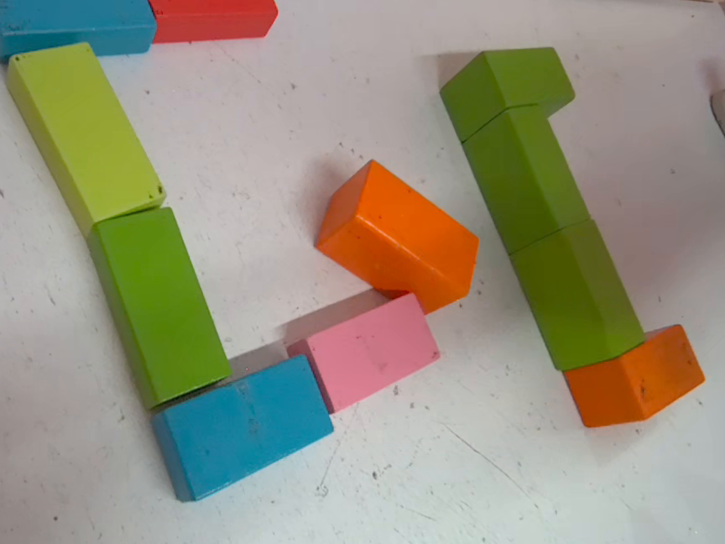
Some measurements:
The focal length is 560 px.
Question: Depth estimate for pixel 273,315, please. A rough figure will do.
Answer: It's about 22 cm away.

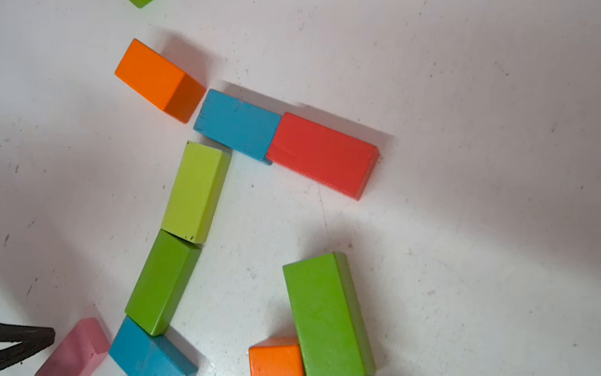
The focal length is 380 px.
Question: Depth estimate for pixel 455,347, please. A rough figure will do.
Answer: It's about 20 cm away.

